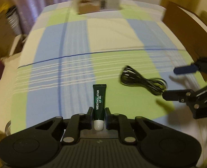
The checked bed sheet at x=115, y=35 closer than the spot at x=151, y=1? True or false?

True

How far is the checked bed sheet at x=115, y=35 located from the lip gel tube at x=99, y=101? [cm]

Somewhere around 20.3 centimetres.

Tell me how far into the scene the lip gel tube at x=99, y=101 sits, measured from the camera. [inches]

That's 6.5 inches.

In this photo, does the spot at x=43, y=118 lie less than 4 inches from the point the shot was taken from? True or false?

False

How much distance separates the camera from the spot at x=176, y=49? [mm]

Close to 278 millimetres.

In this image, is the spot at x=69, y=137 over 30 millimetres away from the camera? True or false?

True

